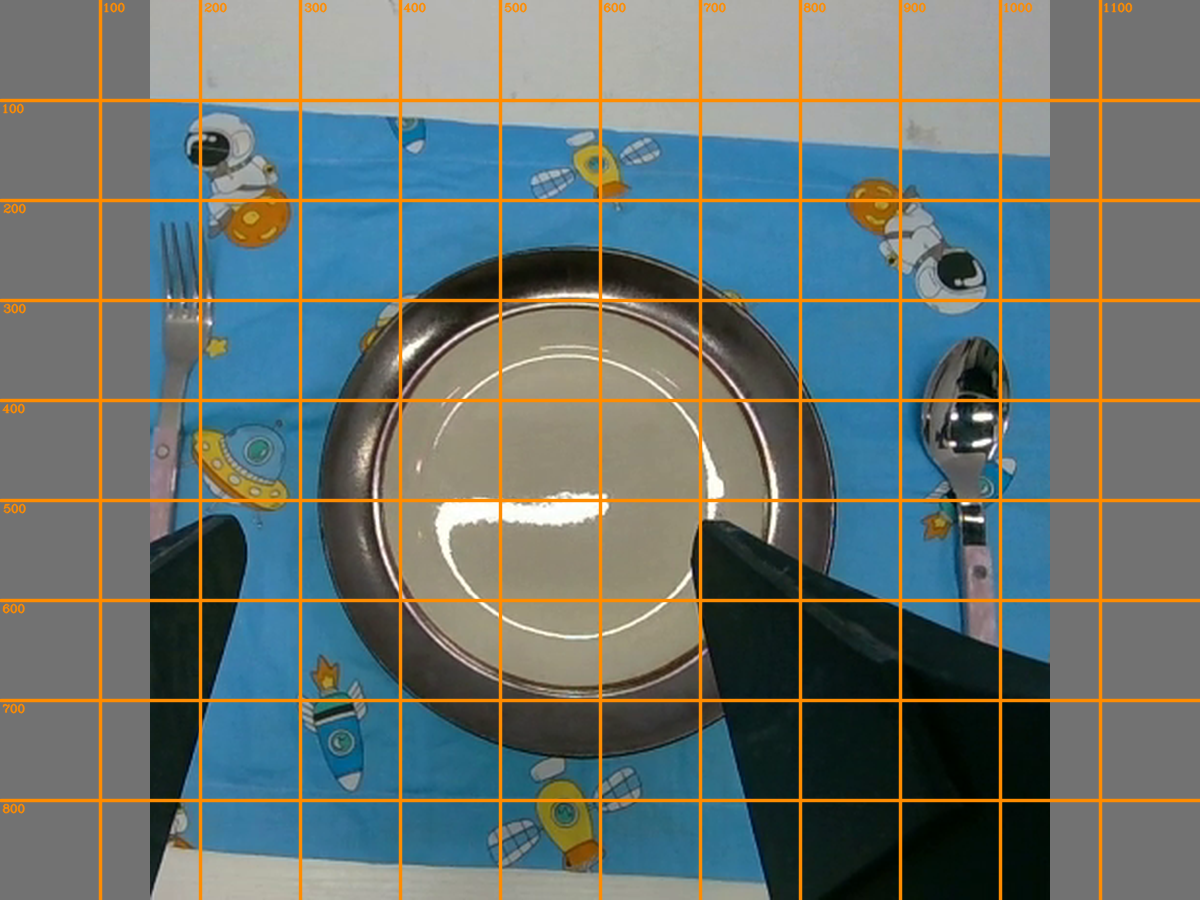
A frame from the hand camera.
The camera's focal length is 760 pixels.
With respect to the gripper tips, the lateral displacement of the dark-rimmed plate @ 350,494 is 58 millimeters left.
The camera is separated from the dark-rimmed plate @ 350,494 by 330 millimeters.
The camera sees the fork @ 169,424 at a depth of 361 millimeters.
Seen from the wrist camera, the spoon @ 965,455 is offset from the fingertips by 222 millimeters right.
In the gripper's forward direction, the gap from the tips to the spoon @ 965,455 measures 137 millimeters.
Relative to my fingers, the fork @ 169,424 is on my left.
